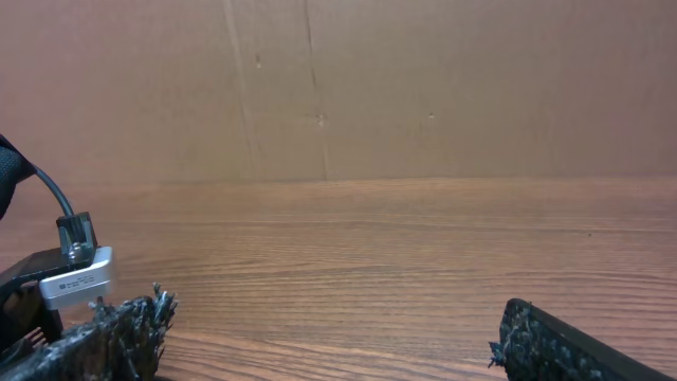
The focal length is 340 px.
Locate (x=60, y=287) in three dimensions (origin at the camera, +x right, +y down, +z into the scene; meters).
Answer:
(-0.187, 0.067, 0.231)

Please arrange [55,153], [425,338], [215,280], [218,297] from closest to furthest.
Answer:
1. [425,338]
2. [218,297]
3. [215,280]
4. [55,153]

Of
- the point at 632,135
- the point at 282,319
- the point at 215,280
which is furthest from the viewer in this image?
the point at 632,135

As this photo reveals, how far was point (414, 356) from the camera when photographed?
293 millimetres

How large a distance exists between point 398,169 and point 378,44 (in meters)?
0.216

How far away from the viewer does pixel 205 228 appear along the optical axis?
542 mm

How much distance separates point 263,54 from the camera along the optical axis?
0.596 meters

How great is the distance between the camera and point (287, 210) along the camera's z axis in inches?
22.34

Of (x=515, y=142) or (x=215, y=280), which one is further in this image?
(x=515, y=142)

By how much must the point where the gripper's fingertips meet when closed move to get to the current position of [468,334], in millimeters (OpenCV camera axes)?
(119, 97, 212)

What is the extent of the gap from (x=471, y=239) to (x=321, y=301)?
8.19 inches

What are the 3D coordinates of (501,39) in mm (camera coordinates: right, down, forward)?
(249, -223, 510)

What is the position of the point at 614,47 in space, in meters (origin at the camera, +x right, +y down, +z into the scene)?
(0.397, -0.202, 0.484)

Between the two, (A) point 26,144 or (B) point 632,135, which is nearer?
(B) point 632,135

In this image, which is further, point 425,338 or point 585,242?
point 585,242

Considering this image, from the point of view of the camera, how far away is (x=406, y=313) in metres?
0.336

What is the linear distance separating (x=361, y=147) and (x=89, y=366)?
1.894ft

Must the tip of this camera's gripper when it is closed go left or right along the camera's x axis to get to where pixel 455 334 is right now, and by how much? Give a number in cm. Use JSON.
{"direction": "right", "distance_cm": 10.8}

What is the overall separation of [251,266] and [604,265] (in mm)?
404

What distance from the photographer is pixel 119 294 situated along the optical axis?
41.4 cm

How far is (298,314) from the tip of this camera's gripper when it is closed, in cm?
27.7

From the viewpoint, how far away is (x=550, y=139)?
0.550 metres

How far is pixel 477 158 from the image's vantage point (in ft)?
1.928

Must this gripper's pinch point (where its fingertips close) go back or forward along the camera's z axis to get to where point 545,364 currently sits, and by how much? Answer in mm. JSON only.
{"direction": "back", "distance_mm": 18}

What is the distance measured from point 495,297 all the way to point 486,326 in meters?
0.041

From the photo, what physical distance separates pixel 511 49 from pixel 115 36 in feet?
2.285

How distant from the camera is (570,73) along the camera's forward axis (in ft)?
1.667
